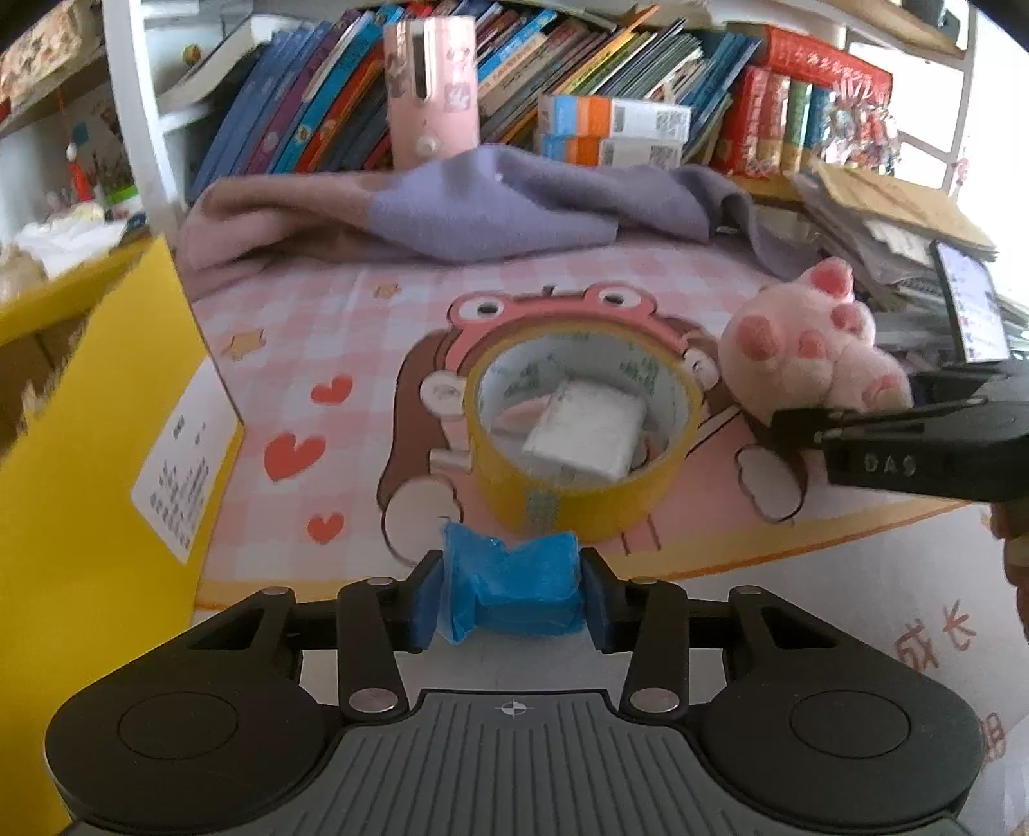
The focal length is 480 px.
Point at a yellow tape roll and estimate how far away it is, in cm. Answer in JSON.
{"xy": [523, 367], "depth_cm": 19.7}
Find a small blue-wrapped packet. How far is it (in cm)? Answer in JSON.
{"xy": [523, 590], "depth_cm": 12.7}
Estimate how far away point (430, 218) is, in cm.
31.4
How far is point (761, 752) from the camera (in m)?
0.046
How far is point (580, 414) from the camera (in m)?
0.198
